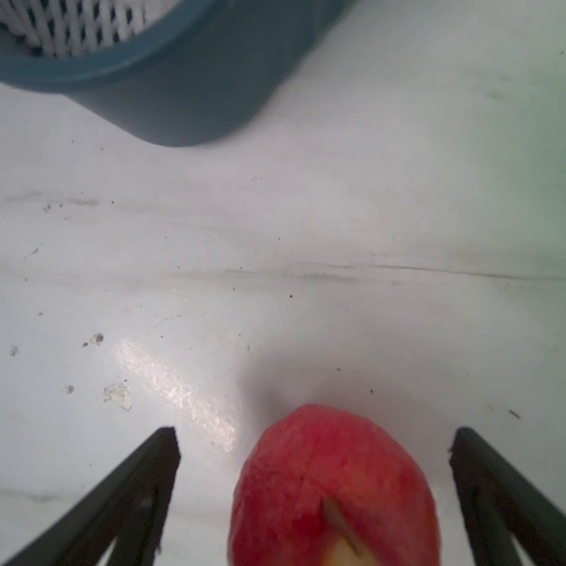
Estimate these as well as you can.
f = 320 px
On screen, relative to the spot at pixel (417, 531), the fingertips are higher.
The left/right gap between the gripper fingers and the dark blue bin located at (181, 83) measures 0.039m left.
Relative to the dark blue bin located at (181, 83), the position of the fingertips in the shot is lower.
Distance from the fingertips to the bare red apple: 0.027m.
